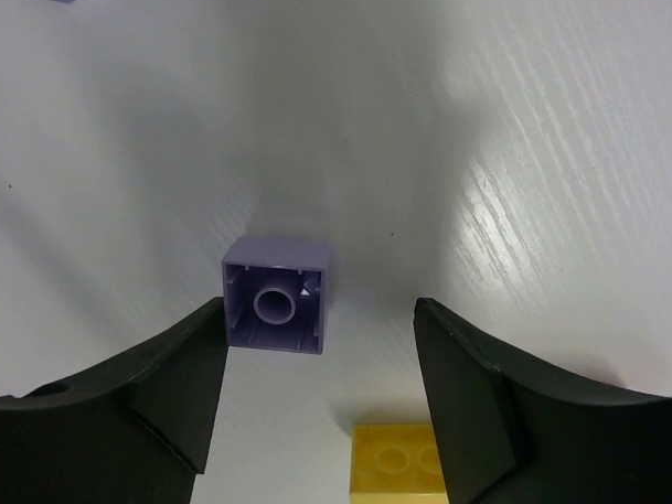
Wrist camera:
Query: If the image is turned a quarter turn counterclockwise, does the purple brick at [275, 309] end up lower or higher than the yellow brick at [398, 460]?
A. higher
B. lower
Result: B
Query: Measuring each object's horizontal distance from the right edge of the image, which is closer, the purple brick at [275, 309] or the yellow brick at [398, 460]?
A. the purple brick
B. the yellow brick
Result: B
